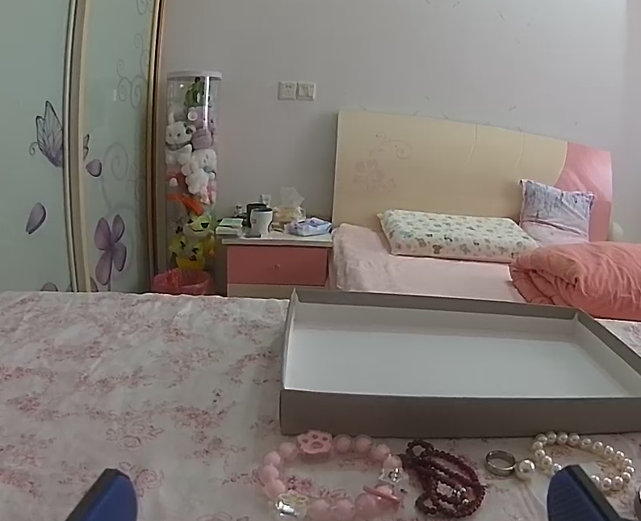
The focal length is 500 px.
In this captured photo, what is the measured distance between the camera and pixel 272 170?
237.7 centimetres

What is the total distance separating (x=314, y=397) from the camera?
12.07 inches

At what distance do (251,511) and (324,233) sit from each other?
1.987 metres

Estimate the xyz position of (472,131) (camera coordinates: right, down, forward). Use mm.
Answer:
(728, -648, 2294)

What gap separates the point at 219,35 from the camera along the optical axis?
220.2cm

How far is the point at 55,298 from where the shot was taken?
552mm

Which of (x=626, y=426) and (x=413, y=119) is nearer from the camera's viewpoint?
(x=626, y=426)

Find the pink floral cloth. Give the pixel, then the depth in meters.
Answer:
(22,423), 0.298 meters

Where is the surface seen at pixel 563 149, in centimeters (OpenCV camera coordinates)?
(124.4, -61.8, 232.0)

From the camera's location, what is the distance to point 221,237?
209.5 centimetres

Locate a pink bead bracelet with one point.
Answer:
(330, 485)

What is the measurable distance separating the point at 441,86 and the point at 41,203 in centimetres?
185.1

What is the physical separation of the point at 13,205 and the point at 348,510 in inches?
50.27

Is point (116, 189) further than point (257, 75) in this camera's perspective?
No

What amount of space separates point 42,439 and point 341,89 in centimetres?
223.9

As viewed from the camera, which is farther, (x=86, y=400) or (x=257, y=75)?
(x=257, y=75)

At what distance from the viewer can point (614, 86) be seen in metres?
2.297

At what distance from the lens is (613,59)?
88.94 inches

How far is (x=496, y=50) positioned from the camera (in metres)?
2.256
